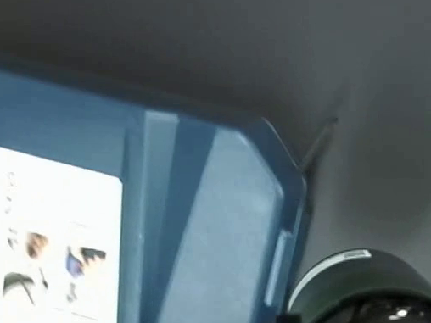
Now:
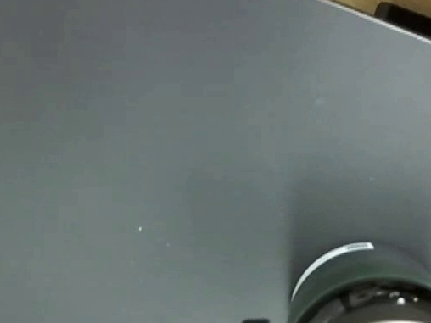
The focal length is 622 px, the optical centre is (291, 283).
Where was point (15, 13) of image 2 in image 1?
out of view
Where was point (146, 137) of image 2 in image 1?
out of view
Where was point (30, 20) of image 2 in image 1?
out of view
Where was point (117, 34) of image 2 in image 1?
out of view
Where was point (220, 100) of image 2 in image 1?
out of view
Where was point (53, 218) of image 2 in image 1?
out of view
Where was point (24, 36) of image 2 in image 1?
out of view
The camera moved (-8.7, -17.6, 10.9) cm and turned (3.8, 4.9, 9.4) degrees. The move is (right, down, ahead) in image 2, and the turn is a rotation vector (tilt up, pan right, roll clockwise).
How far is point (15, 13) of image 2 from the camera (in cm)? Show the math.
Match in image 1: out of view, so can't triangulate
Estimated depth ≈ 25.4 cm
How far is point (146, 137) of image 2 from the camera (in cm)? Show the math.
Match in image 1: out of view, so can't triangulate
Estimated depth ≈ 26.2 cm
